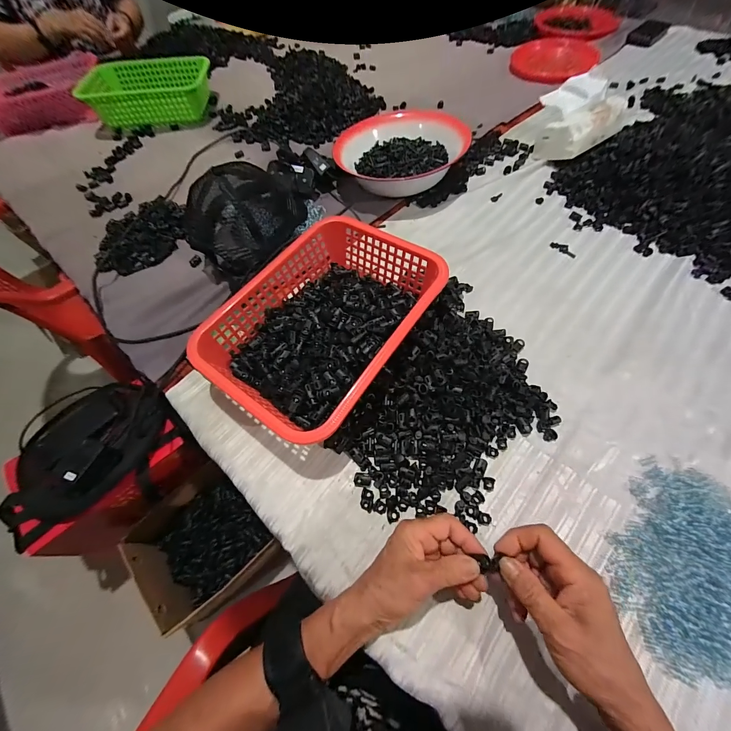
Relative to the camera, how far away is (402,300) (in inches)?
18.24

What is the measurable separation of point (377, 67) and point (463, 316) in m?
0.96

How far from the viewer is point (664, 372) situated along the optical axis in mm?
414

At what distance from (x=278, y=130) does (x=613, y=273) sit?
750 millimetres

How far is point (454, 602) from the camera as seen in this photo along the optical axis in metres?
0.31

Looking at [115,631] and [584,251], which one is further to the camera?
[115,631]

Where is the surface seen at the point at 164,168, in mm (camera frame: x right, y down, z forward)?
(-461, -453, 730)

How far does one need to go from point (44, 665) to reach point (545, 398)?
114.5 centimetres

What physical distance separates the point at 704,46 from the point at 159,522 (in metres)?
1.83

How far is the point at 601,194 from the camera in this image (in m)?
0.56

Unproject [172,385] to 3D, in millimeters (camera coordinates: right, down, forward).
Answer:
(-272, 28, 447)

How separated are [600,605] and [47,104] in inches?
57.94

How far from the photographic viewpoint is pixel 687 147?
533mm

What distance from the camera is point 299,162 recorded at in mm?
643

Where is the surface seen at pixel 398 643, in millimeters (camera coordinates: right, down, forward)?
(31, 260, 298)

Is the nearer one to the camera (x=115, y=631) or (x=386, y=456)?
(x=386, y=456)

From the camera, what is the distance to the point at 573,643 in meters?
0.22

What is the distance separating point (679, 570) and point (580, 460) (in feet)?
0.40

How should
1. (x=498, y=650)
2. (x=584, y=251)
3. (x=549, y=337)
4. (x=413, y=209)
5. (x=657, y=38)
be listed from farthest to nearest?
(x=657, y=38), (x=413, y=209), (x=584, y=251), (x=549, y=337), (x=498, y=650)

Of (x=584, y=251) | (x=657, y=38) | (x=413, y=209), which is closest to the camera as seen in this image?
(x=584, y=251)

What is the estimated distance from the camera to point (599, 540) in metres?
0.33

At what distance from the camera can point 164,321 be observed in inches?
19.87

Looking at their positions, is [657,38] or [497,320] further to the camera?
[657,38]
